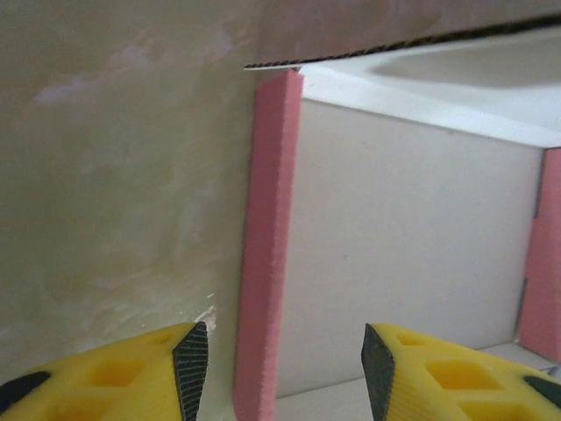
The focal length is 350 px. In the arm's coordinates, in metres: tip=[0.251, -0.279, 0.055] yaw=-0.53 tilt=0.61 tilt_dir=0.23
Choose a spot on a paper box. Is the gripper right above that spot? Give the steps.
Paper box: at (403, 246)
Where the gripper would land: (244, 283)
Error right in the image ≈ 0.087 m
Error up in the image ≈ 0.004 m
Image right, in the arm's axes = (cos(yaw), sin(yaw)) = (cos(-0.53), sin(-0.53)) = (0.863, -0.506)
Image up, in the arm's axes = (-sin(yaw), cos(yaw)) = (0.506, 0.863)
Move = error right × image right + error up × image up = 0.087 × (0.863, -0.506) + 0.004 × (0.506, 0.863) = (0.077, -0.041) m
Goal = tip + move = (0.251, -0.279) + (0.077, -0.041) = (0.328, -0.320) m
Length of the move = √(0.077² + (-0.041)²) = 0.087 m
Lined up (within 0.02 m)? 0.087 ≥ 0.02, so no
